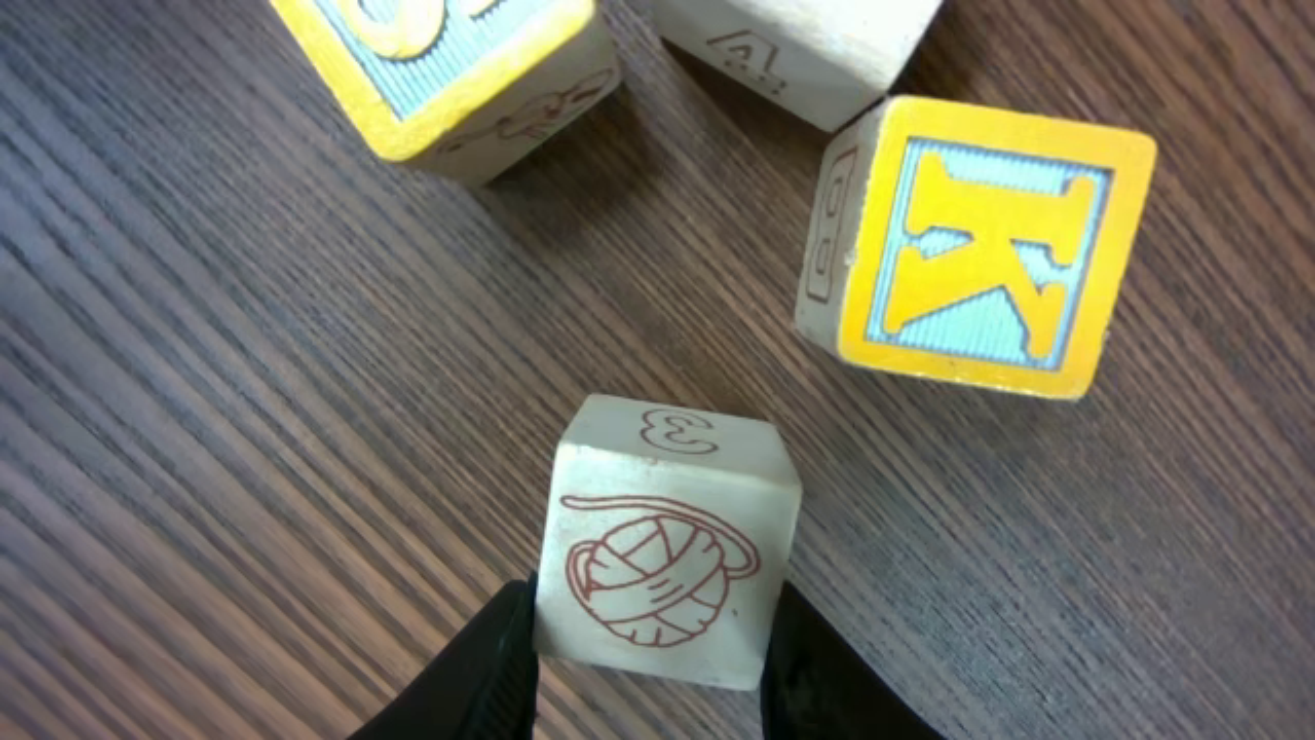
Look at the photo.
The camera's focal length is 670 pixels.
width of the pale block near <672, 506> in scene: 3.0 centimetres.
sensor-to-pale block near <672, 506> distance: 8.1 centimetres.
